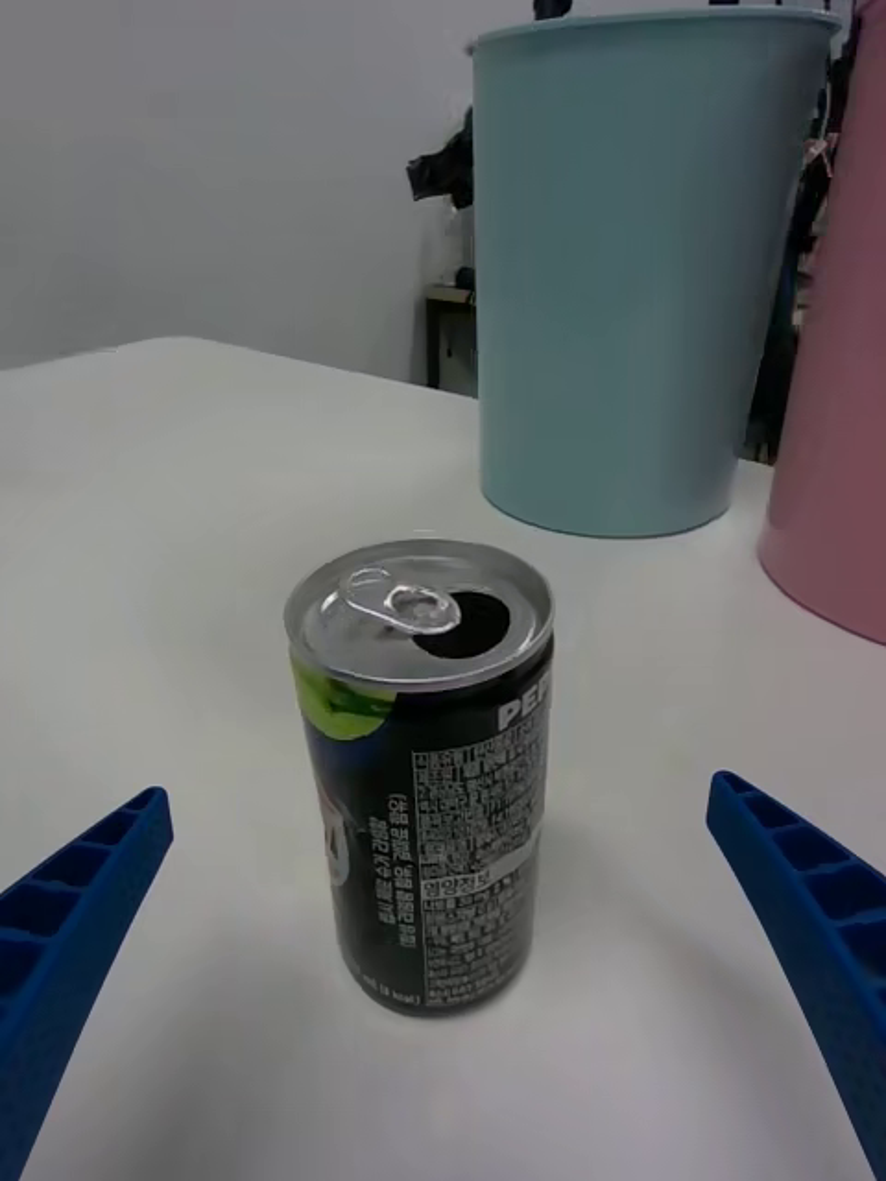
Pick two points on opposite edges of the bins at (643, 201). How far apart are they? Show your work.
True size ≈ 21.9 cm
Endpoints: (627, 537), (653, 14)
Size in pixels = sqrt((653 - 627)^2 + (537 - 14)^2) = 524 px
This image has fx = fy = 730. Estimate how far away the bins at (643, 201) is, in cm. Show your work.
Depth = focal length * true size / size in pixels = 730 * 21.9 / 524 = 30.5 cm
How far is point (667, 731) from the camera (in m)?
0.26
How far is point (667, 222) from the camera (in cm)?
30.2
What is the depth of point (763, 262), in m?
0.33
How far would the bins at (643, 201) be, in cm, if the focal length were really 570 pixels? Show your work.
Depth = focal length * true size / size in pixels = 570 * 21.9 / 524 = 23.8 cm
